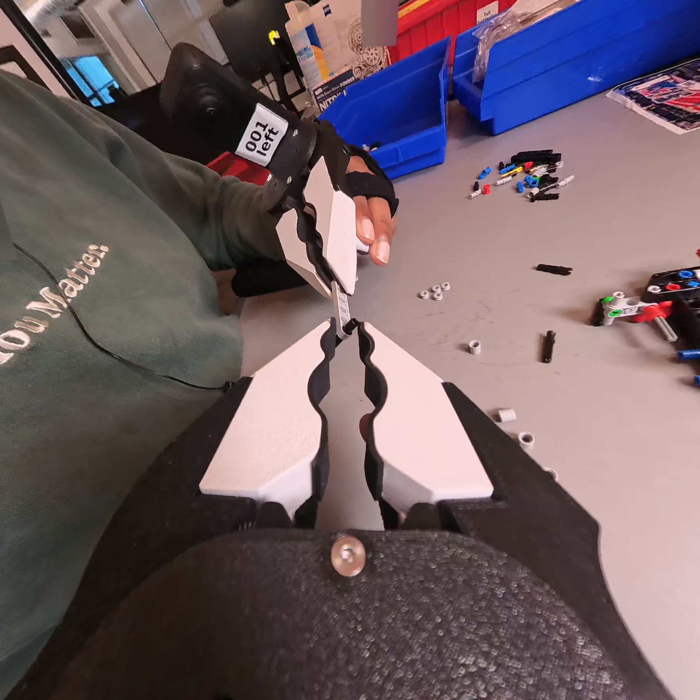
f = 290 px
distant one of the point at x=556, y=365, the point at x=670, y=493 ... point at x=556, y=365
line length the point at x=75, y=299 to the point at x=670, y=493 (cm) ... 35.2
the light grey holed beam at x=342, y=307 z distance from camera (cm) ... 16.3
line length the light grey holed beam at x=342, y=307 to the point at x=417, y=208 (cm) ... 28.8
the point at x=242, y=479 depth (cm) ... 6.5
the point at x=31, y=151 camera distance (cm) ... 23.3
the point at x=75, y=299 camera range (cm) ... 20.2
